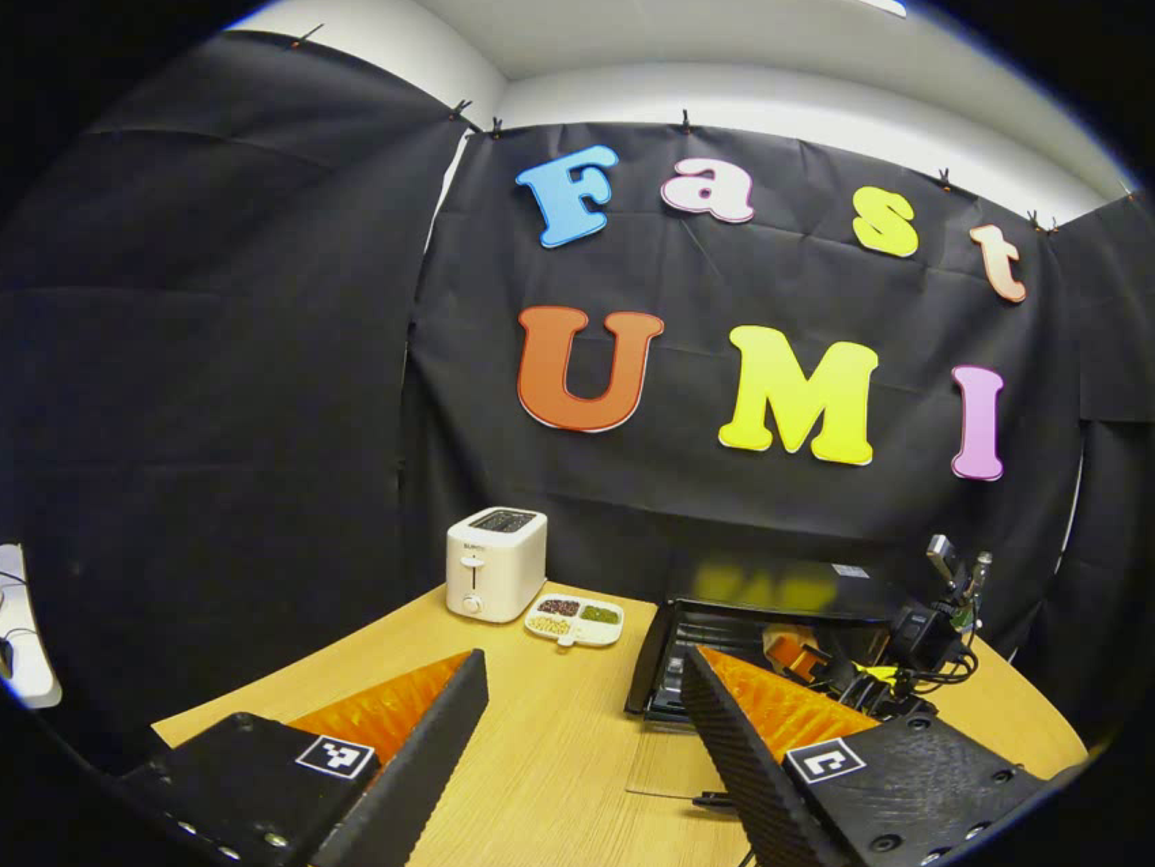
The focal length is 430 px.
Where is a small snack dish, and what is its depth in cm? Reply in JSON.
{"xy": [574, 618], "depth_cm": 60.8}
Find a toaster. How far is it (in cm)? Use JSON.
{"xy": [497, 562], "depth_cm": 56.4}
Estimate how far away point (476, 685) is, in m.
0.12
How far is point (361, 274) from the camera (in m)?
0.70
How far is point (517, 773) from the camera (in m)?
0.30
